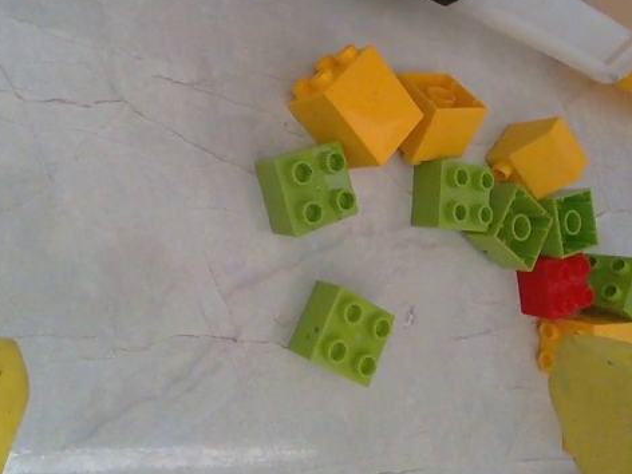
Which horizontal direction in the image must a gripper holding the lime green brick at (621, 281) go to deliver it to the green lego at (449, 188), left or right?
left

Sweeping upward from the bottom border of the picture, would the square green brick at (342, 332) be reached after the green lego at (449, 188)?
no

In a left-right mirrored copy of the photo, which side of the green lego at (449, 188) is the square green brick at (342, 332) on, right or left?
right

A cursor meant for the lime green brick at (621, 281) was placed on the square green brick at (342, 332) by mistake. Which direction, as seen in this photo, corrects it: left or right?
right

